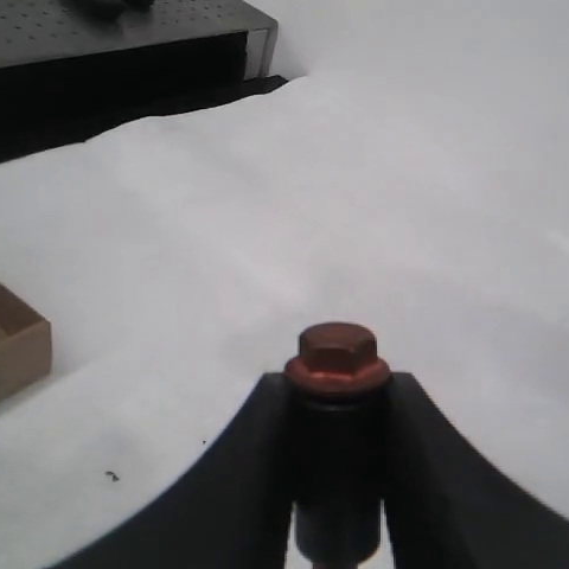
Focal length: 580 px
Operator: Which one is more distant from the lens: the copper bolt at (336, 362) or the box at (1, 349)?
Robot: The box.
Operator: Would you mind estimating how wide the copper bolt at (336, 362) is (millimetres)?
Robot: 17 mm.
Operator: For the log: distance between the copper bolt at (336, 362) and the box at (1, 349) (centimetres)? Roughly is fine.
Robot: 30 cm.
